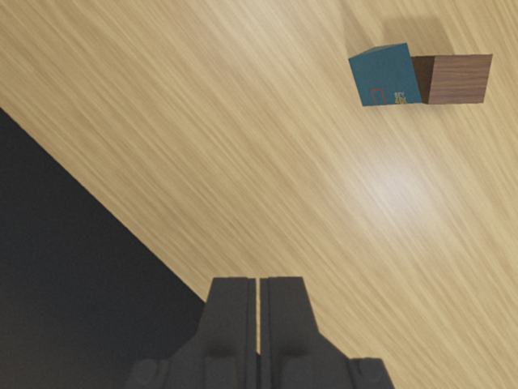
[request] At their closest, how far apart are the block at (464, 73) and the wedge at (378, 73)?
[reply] 0.7 in
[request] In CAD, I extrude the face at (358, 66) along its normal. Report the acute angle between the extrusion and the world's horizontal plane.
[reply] 21 deg
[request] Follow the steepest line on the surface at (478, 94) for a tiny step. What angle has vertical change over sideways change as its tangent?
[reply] 0 deg
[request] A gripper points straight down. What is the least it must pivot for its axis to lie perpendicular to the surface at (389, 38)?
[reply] 0 deg
